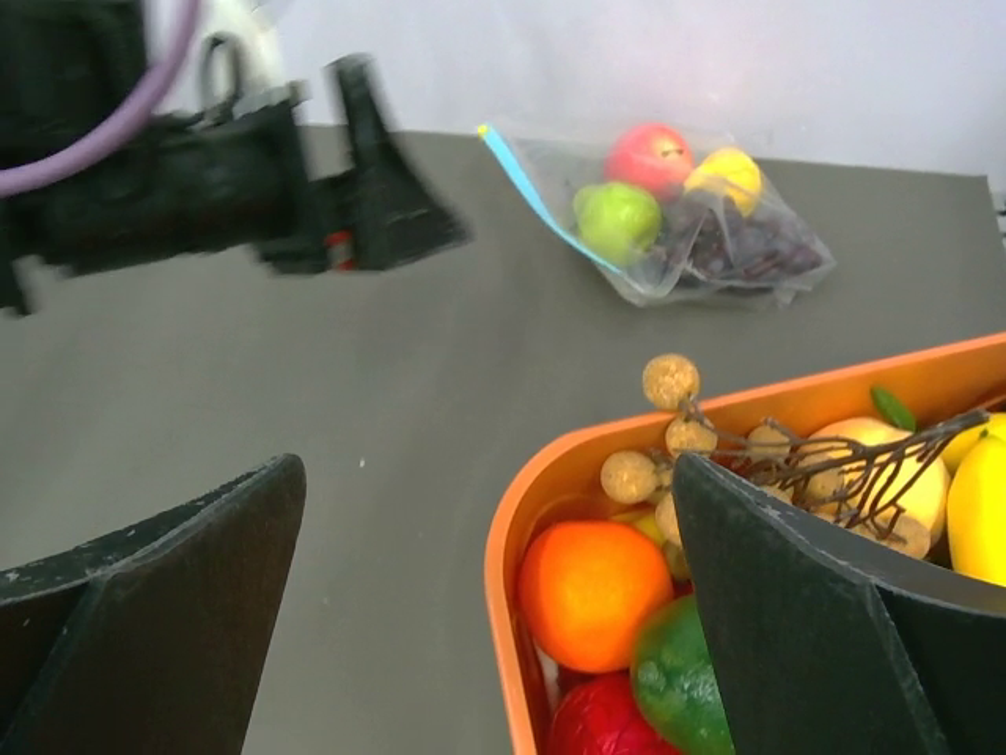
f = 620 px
Suppose the yellow lemon moved straight down the image without any sideways drift. Would it end up in the left half of the frame?
A: no
B: yes
-> A
If this photo were printed across a two-page spread, which page would the yellow lemon be on, right or left?
A: left
B: right
-> B
